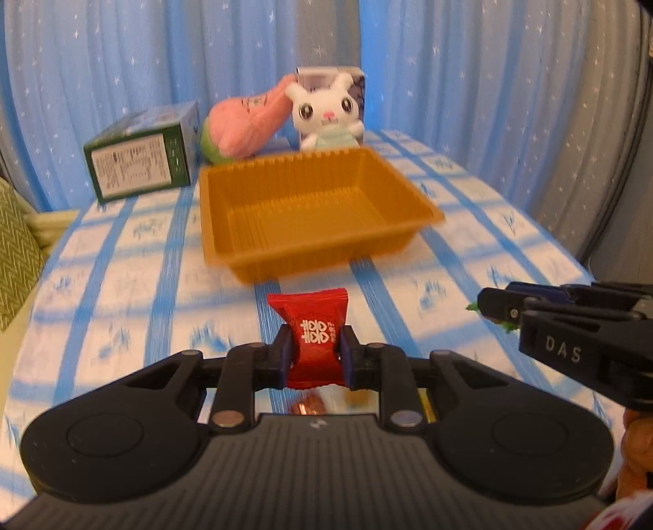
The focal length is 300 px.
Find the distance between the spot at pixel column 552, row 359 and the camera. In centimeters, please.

9.4

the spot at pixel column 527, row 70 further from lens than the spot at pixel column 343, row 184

yes

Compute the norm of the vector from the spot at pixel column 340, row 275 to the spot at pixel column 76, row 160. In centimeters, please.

110.9

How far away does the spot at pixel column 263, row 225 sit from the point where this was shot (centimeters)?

41.5

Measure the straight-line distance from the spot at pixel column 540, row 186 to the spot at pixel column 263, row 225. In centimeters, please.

108.6

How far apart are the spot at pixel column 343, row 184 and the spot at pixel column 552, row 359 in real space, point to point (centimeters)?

42.5

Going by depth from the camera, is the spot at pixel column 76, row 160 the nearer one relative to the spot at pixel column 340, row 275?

no

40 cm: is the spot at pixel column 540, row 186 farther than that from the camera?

yes

